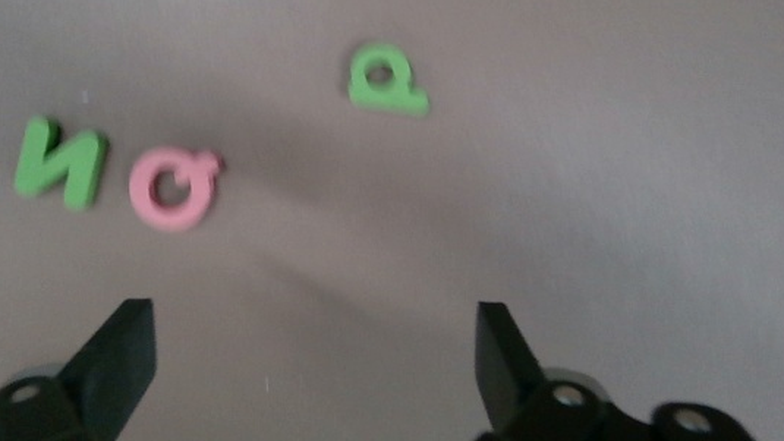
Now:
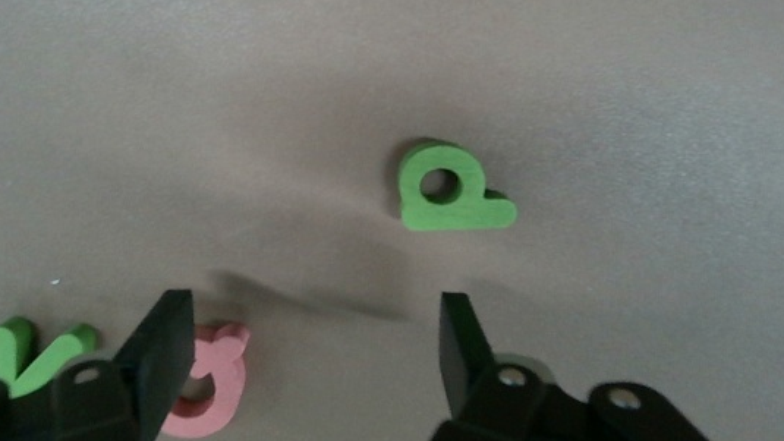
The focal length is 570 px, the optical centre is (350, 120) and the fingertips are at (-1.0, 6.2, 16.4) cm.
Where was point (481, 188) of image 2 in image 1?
[407, 81]
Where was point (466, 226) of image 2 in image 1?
[395, 111]
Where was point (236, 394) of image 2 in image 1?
[206, 204]
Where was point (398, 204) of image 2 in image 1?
[348, 85]
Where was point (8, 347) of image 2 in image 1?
[42, 134]
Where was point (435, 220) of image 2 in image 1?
[373, 102]
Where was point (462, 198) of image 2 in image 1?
[394, 90]
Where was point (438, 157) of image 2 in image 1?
[382, 52]
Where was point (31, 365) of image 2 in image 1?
[58, 153]
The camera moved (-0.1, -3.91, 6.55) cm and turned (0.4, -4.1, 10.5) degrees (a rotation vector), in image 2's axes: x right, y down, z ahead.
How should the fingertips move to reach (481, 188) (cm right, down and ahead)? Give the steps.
In image 1: (407, 81)
Lens distortion: small
With the camera's turn undone = (407, 81) rotated by (-0.4, 4.1, -10.5) degrees = (440, 71)
Shift in y = 71 - 188 = -117 px
Pixels from centre = 71 - 120 = -49 px
Depth = (focal length · move down - pixels from centre · move ahead) / shift = (570 · (-3.91) - (-49) · 6.55) / (-117) = (-2228.7 - (-320.95)) / (-117) = -1907.75 / (-117) = 16.3 cm
Right of the camera = (x - centre x) · depth / focal length = (481 - 350) · 16.3 / 570 = 3.7 cm
Down from the camera = (y - centre y) · depth / focal length = (188 - 120) · 16.3 / 570 = 1.9 cm
Offset = (right, down, depth) - fingertips = (3.7, 1.9, 16.3) - (-1.0, 6.2, 16.4) = (4.7, -4.3, -0.1) cm
Would the fingertips close on that exact spot? no
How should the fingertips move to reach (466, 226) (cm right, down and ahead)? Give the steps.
In image 1: (395, 111)
Lens distortion: small
With the camera's turn undone = (395, 111) rotated by (-0.4, 4.1, -10.5) degrees = (434, 103)
Shift in y = 103 - 226 = -123 px
Pixels from centre = 103 - 120 = -17 px
Depth = (focal length · move down - pixels from centre · move ahead) / shift = (570 · (-3.91) - (-17) · 6.55) / (-123) = (-2228.7 - (-111.35)) / (-123) = -2117.35 / (-123) = 17.2 cm
Right of the camera = (x - centre x) · depth / focal length = (466 - 350) · 17.2 / 570 = 3.5 cm
Down from the camera = (y - centre y) · depth / focal length = (226 - 120) · 17.2 / 570 = 3.2 cm
Offset = (right, down, depth) - fingertips = (3.5, 3.2, 17.2) - (-1.0, 6.2, 16.4) = (4.5, -3.0, 0.8) cm
Would the fingertips close on that exact spot? no
